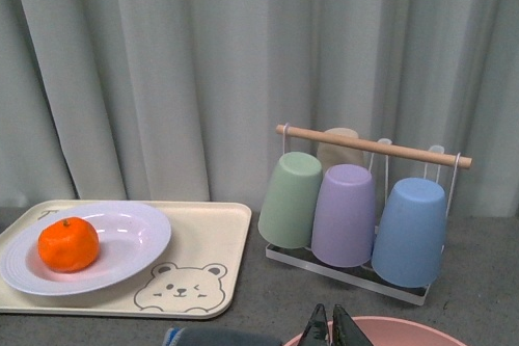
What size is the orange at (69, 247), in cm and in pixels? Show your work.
True size ≈ 7.2 cm
Edge pixels: (56, 221), (80, 269)
Size in pixels = √((80 - 56)² + (269 - 221)²) = 54 px
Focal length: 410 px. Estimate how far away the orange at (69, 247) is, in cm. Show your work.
Depth = focal length · true size / size in pixels = 410 · 7.2 / 54 = 54.7 cm
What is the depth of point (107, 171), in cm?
69.1
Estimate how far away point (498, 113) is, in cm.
64.3
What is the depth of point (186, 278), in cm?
56.0
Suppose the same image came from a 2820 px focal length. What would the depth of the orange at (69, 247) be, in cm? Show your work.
Depth = focal length · true size / size in pixels = 2820 · 7.2 / 54 = 376.0 cm
